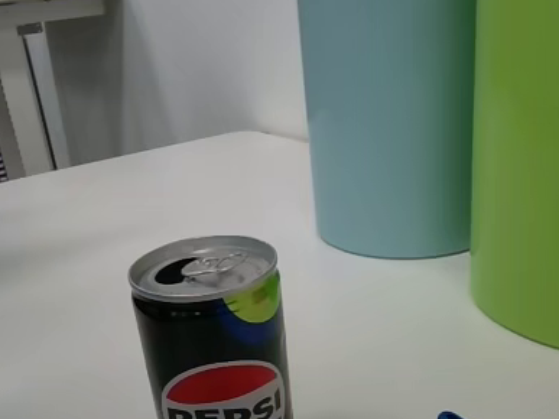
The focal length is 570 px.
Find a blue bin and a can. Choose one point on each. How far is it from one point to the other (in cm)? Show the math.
Blue bin: at (387, 41), depth ≈ 36.0 cm
Can: at (213, 333), depth ≈ 17.8 cm
Gap in the image plane ≈ 19.9 cm
Depth gap = 36.0 − 17.8 = 18.2 cm
Total distance = √(gap in the image plane² + depth gap²) = √(19.9² + 18.2²) = 27.0 cm
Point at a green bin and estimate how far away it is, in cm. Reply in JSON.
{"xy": [523, 198], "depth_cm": 28.6}
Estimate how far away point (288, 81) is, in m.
0.86
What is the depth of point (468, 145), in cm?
38.3
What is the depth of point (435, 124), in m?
0.38
